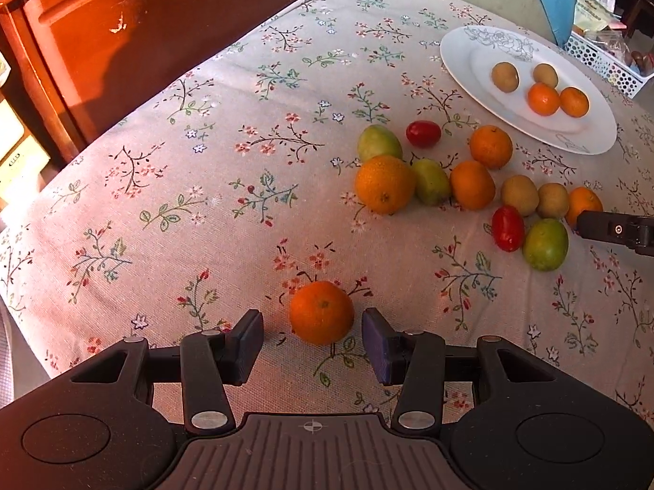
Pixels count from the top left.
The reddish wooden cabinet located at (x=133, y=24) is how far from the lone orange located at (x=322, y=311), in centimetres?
26.1 centimetres.
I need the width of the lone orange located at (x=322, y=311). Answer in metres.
0.030 metres.
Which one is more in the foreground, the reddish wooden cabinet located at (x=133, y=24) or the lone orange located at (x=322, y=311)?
The lone orange.
